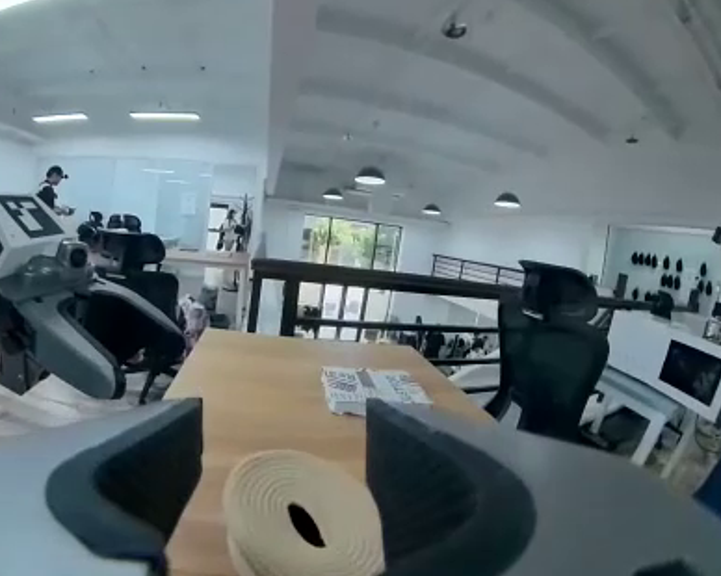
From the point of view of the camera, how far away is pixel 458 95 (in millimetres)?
3954

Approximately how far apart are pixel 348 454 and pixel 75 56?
5.703 m

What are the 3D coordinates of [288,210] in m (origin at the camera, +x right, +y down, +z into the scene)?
(-1.659, -1.850, 6.382)

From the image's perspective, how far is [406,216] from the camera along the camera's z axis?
7.297 metres

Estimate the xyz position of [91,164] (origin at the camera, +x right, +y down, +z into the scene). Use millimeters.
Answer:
(-5190, -2473, 3599)

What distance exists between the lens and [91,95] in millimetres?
3072

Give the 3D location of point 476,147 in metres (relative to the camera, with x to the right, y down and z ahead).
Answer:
(2.576, -2.879, 5.623)

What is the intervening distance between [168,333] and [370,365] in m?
0.744

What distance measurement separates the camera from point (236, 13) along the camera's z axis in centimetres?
214.6

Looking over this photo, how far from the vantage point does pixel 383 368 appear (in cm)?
88.4

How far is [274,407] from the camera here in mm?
583

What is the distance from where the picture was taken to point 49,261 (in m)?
0.133

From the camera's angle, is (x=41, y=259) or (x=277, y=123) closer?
(x=41, y=259)

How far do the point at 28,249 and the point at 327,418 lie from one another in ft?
1.965

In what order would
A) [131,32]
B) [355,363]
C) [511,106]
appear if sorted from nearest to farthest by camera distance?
1. [355,363]
2. [131,32]
3. [511,106]

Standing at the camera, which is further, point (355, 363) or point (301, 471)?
point (355, 363)

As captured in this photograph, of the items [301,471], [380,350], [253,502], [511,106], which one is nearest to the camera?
[253,502]

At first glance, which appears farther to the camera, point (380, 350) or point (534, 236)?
point (534, 236)

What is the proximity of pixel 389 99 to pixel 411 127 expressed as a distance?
3.085 feet

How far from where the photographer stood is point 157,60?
105.52 inches

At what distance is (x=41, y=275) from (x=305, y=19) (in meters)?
1.459

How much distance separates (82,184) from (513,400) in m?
6.967

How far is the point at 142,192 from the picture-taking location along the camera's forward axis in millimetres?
4109
